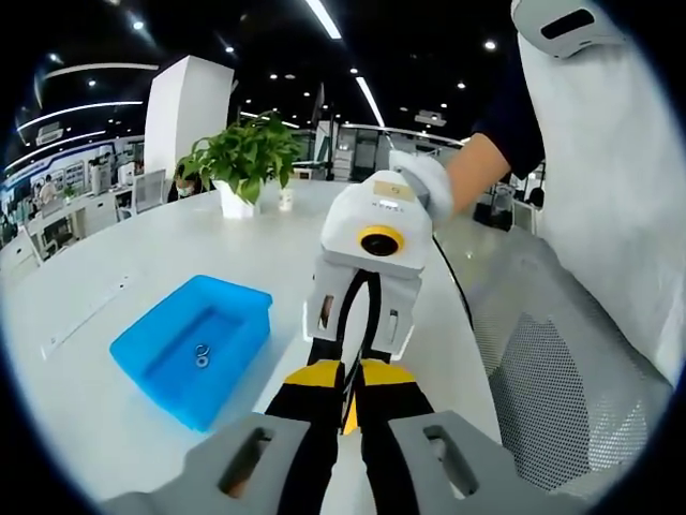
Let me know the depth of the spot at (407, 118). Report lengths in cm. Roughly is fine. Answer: 485 cm.
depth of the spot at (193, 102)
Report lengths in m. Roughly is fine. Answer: The depth is 2.01 m.
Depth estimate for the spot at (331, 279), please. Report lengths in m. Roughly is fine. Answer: The depth is 0.17 m.
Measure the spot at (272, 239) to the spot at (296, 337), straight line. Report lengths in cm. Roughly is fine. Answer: Straight line: 33 cm.
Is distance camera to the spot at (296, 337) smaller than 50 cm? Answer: Yes
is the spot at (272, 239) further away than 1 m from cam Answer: No
